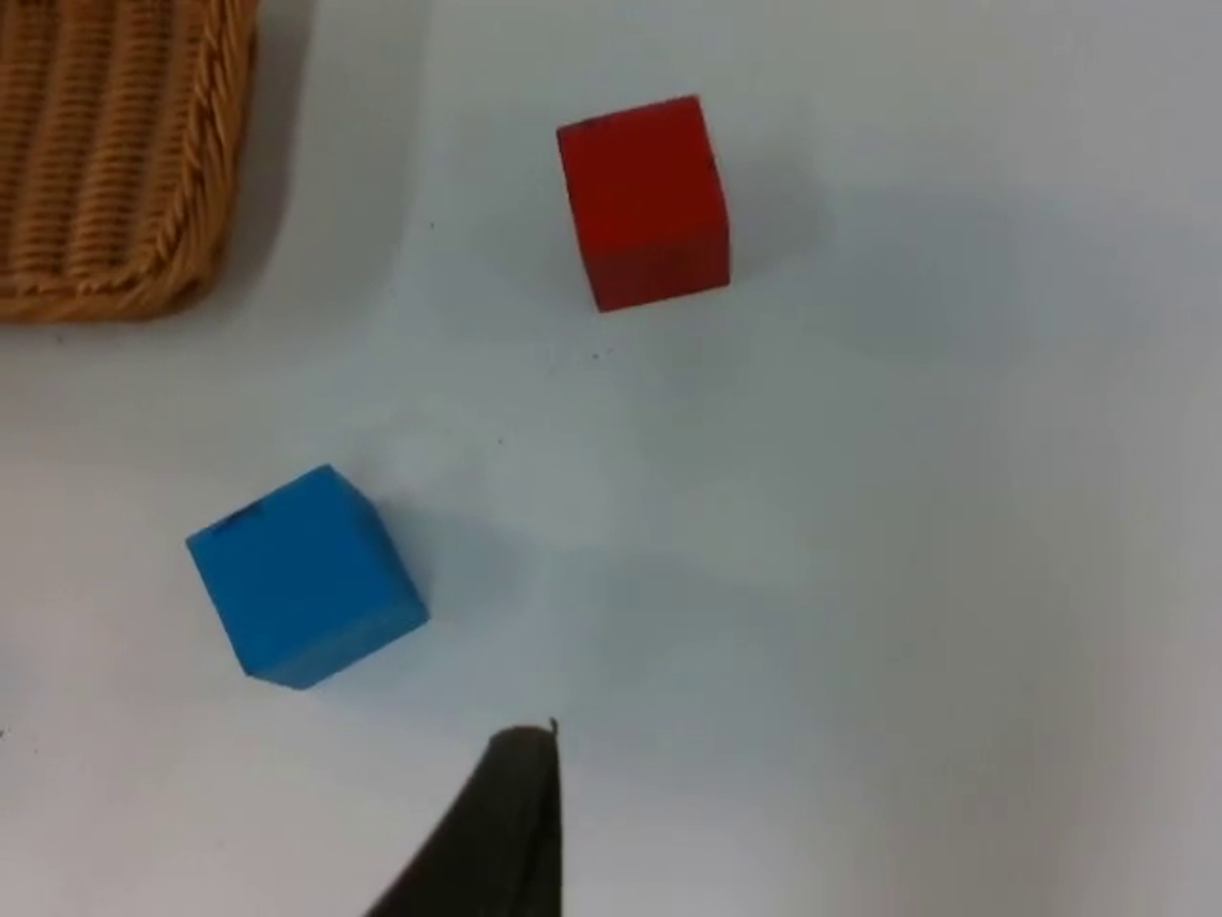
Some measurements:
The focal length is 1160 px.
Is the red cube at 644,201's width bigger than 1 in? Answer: Yes
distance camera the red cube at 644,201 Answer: ~14.7 in
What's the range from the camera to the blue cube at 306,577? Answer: ~13.8 in
